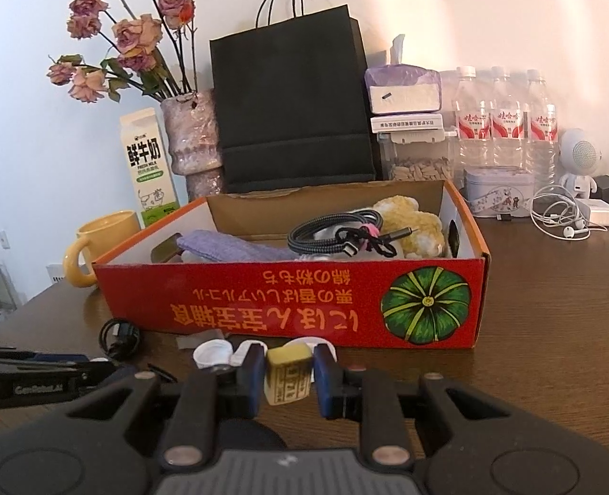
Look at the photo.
Camera-to-spot at pixel (103, 401) range in metres? Digits only.
0.069
What's the range from the camera to the spot at pixel (183, 373) in metres? Digits only.
0.242
From the camera, how far is the spot at pixel (149, 337) in metres? Digits only.
0.293
Taking 0.4 m as the threshold, is the spot at pixel (552, 403) beyond it from the camera?
No.
What's the z-distance of the spot at pixel (141, 136) from the camera in metres? Digits only.
0.566
